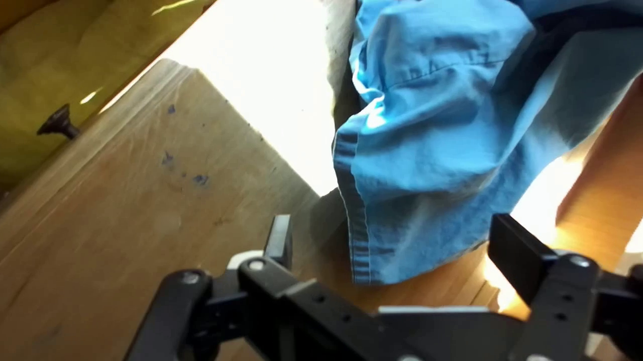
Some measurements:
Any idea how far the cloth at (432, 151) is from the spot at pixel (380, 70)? 68 millimeters
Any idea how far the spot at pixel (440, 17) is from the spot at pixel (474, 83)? 49 millimeters
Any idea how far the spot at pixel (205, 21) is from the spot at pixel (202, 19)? 2 millimeters
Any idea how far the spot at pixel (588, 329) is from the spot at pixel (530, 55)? 264 millimeters
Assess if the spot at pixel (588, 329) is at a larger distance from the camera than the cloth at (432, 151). No
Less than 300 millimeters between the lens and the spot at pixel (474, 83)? Yes
